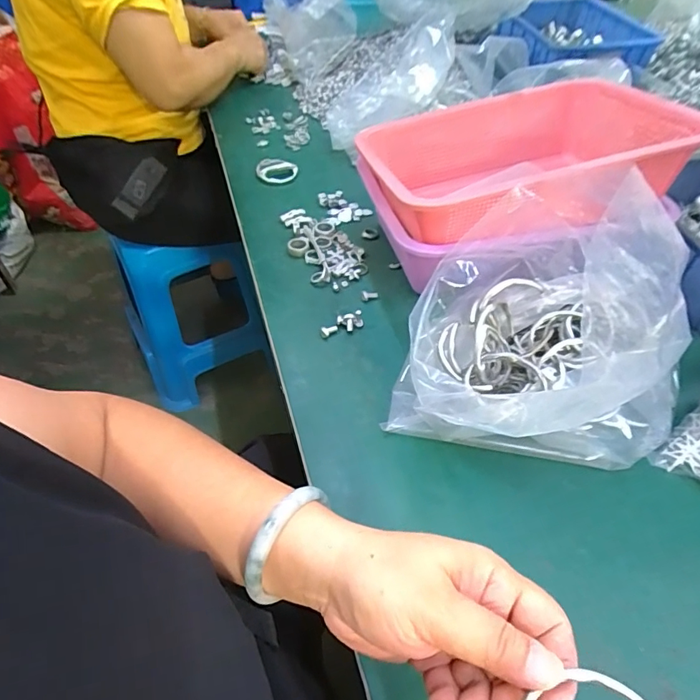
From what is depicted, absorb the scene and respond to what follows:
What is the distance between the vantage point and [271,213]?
643mm

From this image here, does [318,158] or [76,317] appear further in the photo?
[76,317]

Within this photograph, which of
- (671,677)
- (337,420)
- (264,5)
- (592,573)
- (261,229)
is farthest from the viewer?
(264,5)

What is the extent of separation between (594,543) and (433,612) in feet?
0.716

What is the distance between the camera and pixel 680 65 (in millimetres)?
937

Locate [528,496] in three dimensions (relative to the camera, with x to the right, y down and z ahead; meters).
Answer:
(0.140, 0.117, 0.365)

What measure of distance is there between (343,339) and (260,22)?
107.7cm

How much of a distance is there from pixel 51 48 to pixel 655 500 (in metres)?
0.990

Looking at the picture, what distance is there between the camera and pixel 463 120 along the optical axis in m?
0.582

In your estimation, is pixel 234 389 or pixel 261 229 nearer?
pixel 261 229

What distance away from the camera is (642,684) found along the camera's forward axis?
0.900ft

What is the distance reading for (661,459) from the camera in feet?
1.272

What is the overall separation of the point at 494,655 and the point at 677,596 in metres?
0.220

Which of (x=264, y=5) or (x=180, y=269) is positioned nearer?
(x=180, y=269)

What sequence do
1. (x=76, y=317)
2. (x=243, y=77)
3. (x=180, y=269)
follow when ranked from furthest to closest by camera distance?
(x=76, y=317) > (x=180, y=269) > (x=243, y=77)

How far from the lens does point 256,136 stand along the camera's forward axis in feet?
2.593

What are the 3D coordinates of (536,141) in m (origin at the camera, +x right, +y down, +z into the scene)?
(0.227, -0.253, 0.617)

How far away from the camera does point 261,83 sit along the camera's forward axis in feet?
3.127

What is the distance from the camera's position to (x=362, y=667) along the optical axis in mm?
272

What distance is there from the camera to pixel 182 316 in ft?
5.029

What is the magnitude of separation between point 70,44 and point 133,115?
0.127m

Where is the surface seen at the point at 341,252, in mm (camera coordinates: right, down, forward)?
(-12, -114, 573)

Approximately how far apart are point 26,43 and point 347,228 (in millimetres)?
632
